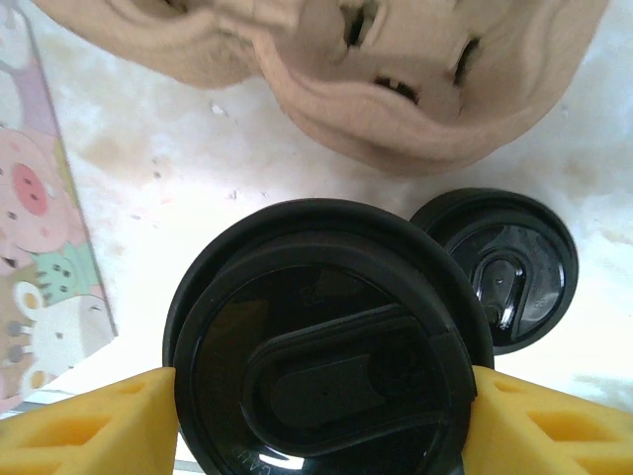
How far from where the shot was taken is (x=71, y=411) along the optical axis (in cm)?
7.1

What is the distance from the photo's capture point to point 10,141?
0.675ft

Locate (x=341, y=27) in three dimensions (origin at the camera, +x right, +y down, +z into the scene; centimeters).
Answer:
(1.0, -9.0, 16.2)

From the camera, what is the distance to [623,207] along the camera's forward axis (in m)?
0.22

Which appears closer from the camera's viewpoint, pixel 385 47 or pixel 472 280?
pixel 385 47

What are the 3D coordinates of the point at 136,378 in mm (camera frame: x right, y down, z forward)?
(-39, 30, 84)

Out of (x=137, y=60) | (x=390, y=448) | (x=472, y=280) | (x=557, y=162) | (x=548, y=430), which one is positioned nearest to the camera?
(x=548, y=430)

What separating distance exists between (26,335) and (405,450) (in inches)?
7.61

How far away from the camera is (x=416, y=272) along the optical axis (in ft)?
0.29

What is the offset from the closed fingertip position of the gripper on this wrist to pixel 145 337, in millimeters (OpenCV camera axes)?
(-114, 28, 162)

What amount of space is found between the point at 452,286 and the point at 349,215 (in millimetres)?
32

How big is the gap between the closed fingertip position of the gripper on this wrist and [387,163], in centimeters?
9.5

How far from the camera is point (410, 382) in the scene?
0.09 m

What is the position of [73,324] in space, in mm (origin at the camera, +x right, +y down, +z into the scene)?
(-141, 48, 224)

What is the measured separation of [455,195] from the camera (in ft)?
0.68

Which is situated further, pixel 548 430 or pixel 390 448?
pixel 390 448

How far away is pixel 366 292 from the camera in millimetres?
85

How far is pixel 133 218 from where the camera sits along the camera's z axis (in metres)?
0.25

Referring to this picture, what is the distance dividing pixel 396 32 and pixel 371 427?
0.15m

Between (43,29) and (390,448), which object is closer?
(390,448)

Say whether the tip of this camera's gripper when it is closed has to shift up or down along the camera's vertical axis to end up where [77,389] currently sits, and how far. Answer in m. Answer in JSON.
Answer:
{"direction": "down", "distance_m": 0.066}

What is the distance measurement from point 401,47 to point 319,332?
133 mm

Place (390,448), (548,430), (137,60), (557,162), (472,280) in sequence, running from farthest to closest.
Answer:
(557,162) → (472,280) → (137,60) → (390,448) → (548,430)

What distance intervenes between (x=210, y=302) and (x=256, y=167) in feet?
0.53

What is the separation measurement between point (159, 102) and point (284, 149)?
0.268 ft

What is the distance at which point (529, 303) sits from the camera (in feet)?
0.63

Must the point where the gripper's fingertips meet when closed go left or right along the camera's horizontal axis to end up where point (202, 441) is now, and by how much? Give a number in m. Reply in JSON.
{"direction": "left", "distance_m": 0.028}
